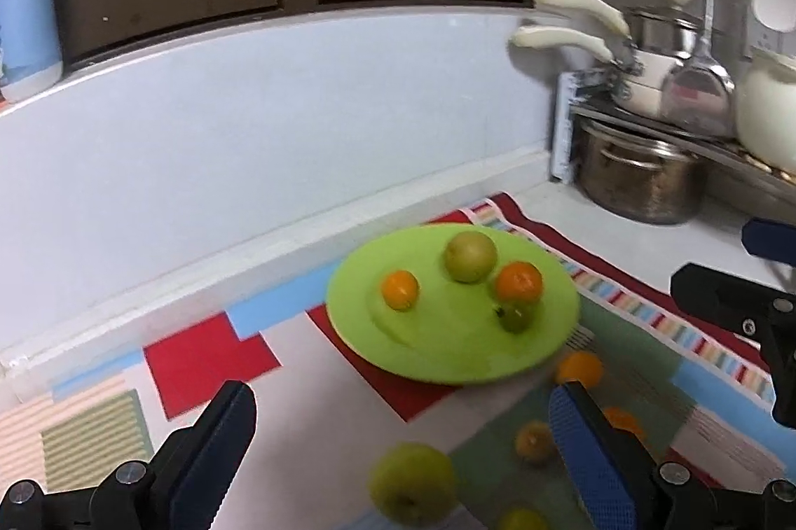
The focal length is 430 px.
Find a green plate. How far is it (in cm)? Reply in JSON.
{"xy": [451, 337], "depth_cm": 34.8}
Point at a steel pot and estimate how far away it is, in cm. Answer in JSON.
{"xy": [642, 178], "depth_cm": 46.7}
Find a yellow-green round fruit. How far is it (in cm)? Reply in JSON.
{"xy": [413, 485], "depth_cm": 20.3}
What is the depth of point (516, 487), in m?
0.236
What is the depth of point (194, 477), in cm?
7.3
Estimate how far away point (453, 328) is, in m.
0.357
